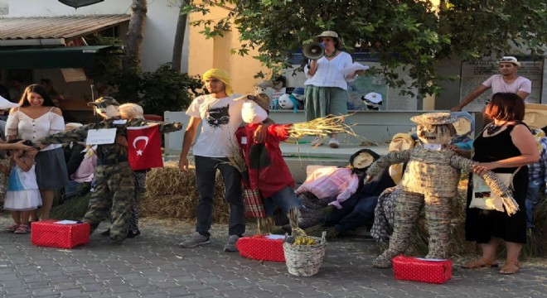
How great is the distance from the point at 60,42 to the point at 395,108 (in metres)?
6.88

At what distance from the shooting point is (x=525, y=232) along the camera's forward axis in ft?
19.1

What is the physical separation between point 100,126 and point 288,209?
2139 mm

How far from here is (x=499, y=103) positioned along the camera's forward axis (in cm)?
579

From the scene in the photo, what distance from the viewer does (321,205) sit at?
752 centimetres

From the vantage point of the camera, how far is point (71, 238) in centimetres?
664

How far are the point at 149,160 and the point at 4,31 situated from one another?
10131 mm

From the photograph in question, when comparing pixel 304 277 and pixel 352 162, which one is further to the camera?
pixel 352 162

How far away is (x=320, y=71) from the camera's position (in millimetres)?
9148

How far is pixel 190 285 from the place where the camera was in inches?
217

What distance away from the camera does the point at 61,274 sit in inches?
228

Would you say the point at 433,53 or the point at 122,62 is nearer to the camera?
the point at 433,53

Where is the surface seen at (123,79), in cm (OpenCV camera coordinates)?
(-304, -140, 1401)

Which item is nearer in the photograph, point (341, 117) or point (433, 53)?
point (341, 117)

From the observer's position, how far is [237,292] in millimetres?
5332

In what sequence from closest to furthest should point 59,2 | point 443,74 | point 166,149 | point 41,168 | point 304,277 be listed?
point 304,277, point 41,168, point 166,149, point 443,74, point 59,2

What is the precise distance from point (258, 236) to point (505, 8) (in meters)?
6.97

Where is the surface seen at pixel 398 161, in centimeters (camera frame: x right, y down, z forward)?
(109, 10, 603)

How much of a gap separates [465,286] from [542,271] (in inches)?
35.8

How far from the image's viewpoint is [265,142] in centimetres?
629

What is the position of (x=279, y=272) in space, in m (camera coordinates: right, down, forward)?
(0.05, 1.05, 5.88)

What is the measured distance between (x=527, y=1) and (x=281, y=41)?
4.00m

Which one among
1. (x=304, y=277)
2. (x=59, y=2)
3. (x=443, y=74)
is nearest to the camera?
(x=304, y=277)
